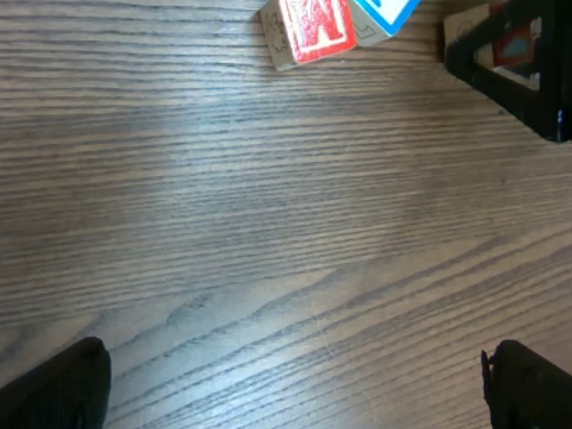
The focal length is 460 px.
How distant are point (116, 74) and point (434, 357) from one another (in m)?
0.236

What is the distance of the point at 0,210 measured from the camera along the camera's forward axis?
0.195 meters

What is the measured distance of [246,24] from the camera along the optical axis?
21.1 centimetres

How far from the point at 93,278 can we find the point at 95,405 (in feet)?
0.437

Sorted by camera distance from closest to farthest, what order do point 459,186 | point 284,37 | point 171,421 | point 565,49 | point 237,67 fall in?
point 565,49
point 284,37
point 237,67
point 171,421
point 459,186

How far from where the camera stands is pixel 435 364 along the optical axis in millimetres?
280

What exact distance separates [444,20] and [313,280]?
0.155 metres

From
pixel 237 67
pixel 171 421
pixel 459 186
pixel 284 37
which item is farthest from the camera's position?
pixel 459 186

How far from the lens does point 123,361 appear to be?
22.3 centimetres

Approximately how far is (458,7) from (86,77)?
0.632 feet

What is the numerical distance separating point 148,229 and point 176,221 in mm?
13

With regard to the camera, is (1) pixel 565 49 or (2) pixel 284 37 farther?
(2) pixel 284 37

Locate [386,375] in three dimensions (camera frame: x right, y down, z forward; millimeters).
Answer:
(60, 95, 270)

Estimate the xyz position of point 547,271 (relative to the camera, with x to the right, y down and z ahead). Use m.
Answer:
(0.172, 0.038, 0.293)

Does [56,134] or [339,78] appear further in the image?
[339,78]

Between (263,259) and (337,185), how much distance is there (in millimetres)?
55

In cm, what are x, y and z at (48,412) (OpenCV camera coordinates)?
(-3.7, 3.1, 7.2)

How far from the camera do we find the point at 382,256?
25.5cm

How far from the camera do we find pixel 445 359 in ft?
0.923

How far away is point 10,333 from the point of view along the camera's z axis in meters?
0.205

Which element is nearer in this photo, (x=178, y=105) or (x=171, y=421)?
(x=178, y=105)

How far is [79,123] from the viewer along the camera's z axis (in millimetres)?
198

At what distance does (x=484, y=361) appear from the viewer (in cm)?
29.1
